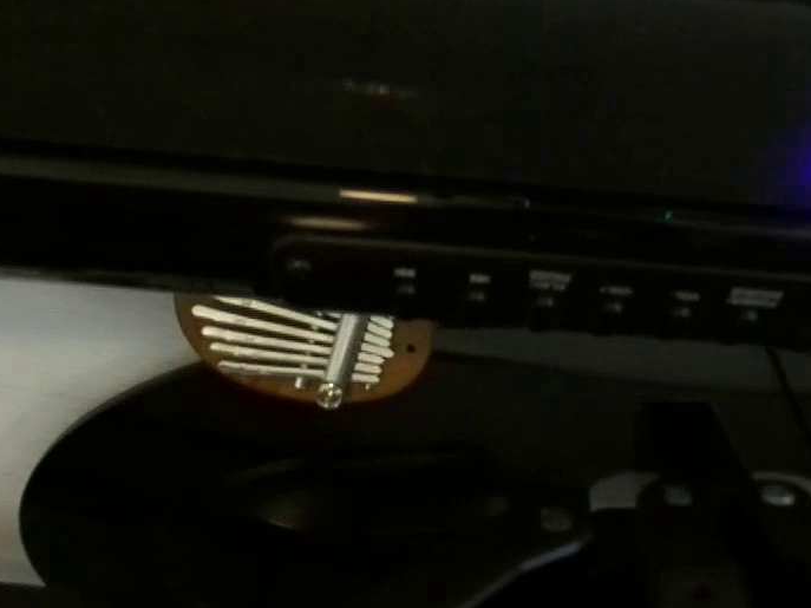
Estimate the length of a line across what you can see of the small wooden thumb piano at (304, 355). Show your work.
True span ≈ 6.3 cm
Endpoints: (188, 340), (422, 371)
Span in the image = √((422 − 188)² + (371 − 340)²) = 236 px
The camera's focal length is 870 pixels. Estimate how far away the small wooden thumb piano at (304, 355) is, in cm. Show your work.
Distance from the camera = focal length × true span ÷ span in the image = 870 × 6.3 ÷ 236 = 23.2 cm
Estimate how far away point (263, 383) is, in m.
0.23
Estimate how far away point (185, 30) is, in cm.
15.5
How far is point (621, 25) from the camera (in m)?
0.17
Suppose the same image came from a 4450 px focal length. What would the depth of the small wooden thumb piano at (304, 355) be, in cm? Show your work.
Distance from the camera = focal length × true span ÷ span in the image = 4450 × 6.3 ÷ 236 = 118.8 cm
